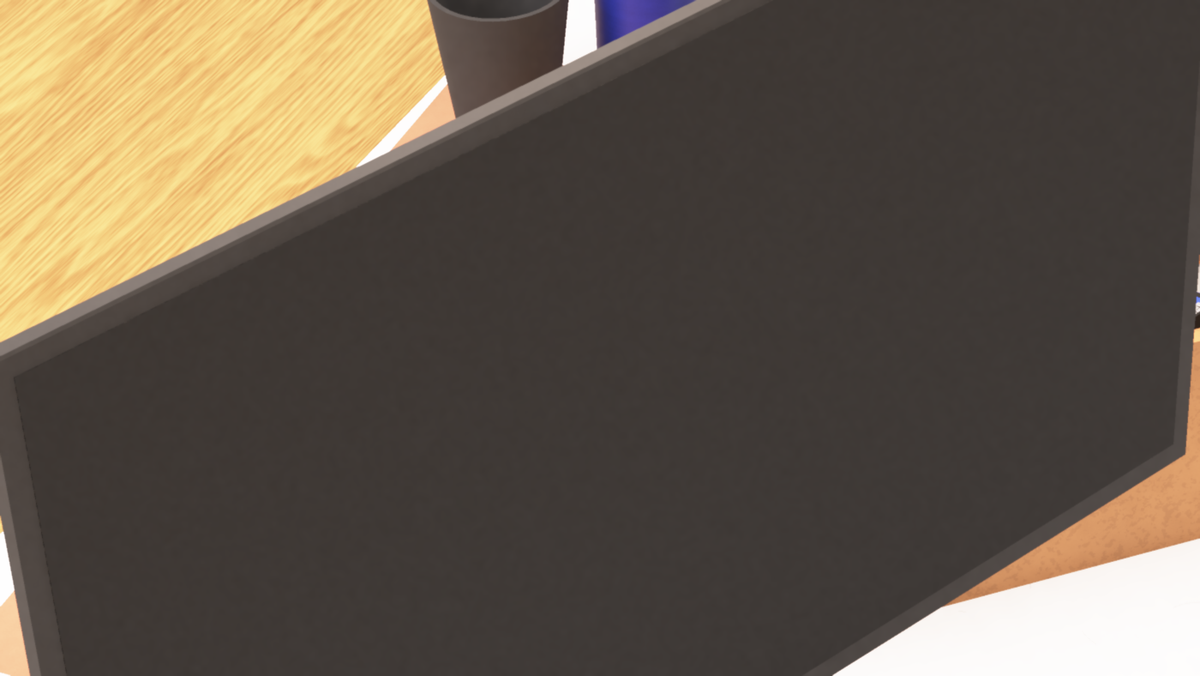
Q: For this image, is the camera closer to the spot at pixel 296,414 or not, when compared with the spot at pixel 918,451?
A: Yep
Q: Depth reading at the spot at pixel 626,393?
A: 1.31 m
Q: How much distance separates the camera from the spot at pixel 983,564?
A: 1.52 m
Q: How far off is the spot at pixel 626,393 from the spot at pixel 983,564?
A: 0.27 m
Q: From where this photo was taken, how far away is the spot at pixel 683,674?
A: 1.41 m
